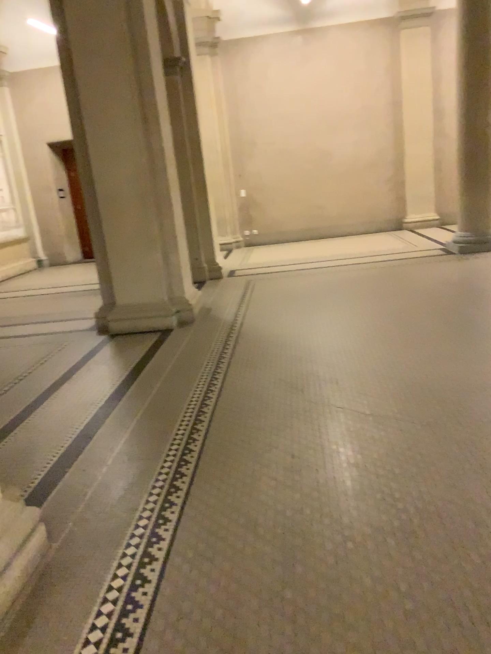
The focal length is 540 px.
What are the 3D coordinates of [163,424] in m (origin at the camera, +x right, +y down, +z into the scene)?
(-0.50, 0.65, 3.37)

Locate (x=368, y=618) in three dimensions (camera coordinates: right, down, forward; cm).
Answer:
(40, 96, 174)

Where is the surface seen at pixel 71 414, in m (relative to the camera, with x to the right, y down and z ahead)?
(-1.16, 0.63, 3.67)

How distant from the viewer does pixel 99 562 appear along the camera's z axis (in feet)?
7.07

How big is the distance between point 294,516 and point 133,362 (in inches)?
103

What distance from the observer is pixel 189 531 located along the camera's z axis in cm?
230

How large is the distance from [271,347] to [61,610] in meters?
2.92

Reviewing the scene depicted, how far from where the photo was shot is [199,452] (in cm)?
297

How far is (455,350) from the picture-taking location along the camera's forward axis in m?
4.06

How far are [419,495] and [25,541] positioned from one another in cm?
161

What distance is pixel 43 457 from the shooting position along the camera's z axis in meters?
3.06

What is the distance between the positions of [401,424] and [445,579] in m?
1.20

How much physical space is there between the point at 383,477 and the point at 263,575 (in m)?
0.80

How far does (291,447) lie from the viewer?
2.90 meters

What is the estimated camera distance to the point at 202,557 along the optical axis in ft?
6.97

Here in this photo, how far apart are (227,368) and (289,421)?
112 cm

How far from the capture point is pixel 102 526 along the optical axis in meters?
2.38

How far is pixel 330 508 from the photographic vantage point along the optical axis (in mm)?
2328
